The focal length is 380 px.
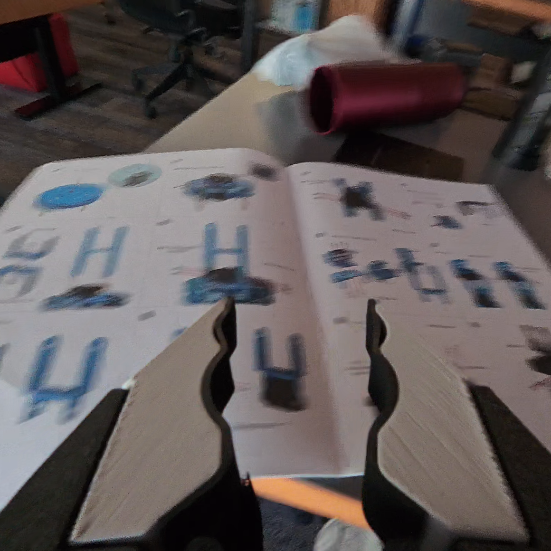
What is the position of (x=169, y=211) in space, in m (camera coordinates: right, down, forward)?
(-0.073, -0.040, 0.291)

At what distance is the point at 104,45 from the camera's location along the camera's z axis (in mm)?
3005

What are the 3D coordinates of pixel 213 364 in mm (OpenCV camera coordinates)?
(-15, 24, 98)

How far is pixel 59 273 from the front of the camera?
24.2cm

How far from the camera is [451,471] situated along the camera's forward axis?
6.3 cm

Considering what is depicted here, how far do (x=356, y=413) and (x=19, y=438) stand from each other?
0.503ft

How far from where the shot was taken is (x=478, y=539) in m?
0.052

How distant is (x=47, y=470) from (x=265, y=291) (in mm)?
173

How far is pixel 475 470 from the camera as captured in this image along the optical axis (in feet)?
0.208

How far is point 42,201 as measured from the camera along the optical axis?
0.999 ft

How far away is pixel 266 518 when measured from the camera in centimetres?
79.5

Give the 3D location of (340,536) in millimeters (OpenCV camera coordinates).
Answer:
(67, 267, 341)

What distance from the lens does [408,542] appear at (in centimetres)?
5.2

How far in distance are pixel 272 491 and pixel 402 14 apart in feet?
5.707

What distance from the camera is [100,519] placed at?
0.060 m
